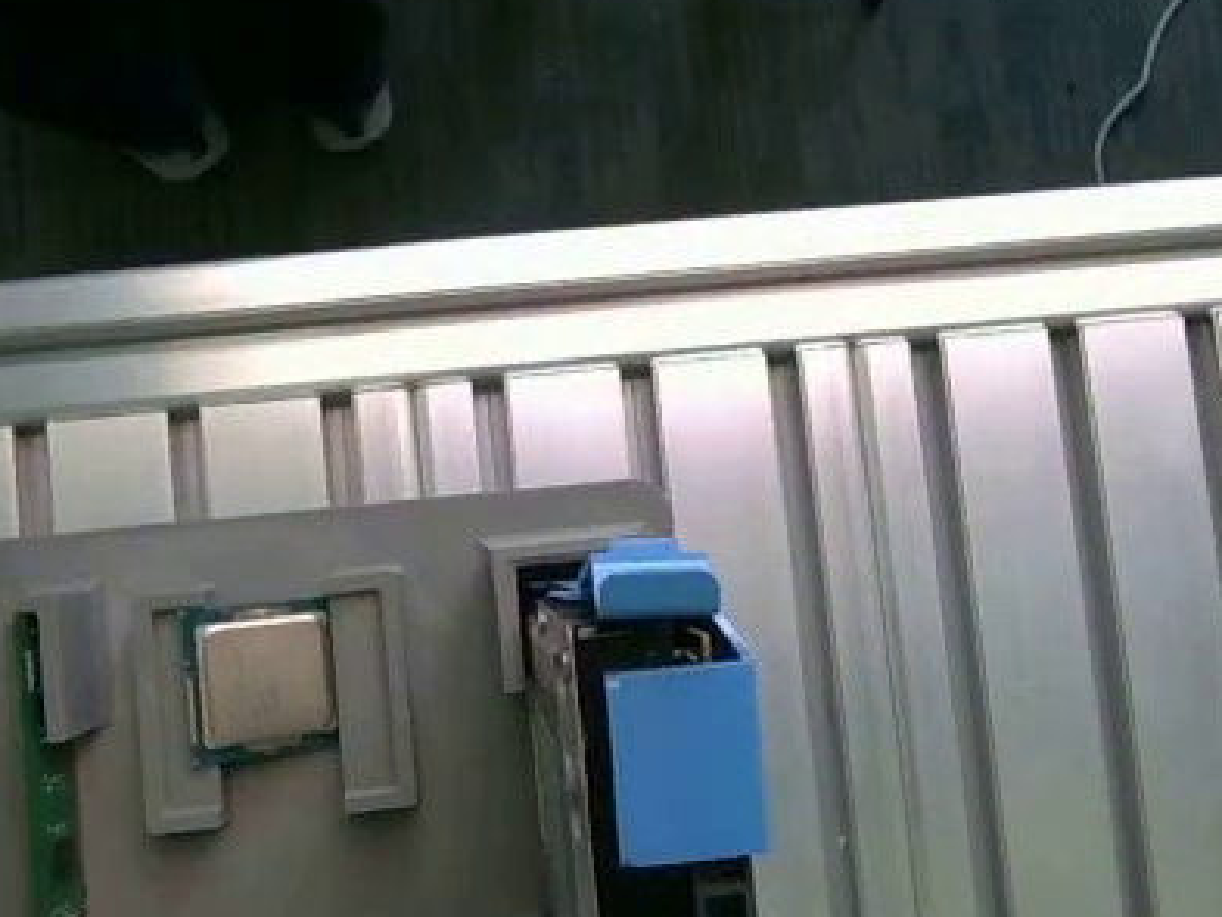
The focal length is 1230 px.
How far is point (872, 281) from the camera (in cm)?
33.5
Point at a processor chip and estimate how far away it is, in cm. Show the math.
Location: (259, 666)
Opposite edges: (254, 614), (268, 750)
Size in pixels = √((268 − 254)² + (750 − 614)²) = 137 px
Real size ≈ 3.3 cm
Distance = focal length × real size ÷ size in pixels = 1230 × 3.3 ÷ 137 = 29.6 cm
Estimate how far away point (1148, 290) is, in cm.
34.0
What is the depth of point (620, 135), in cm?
113.4
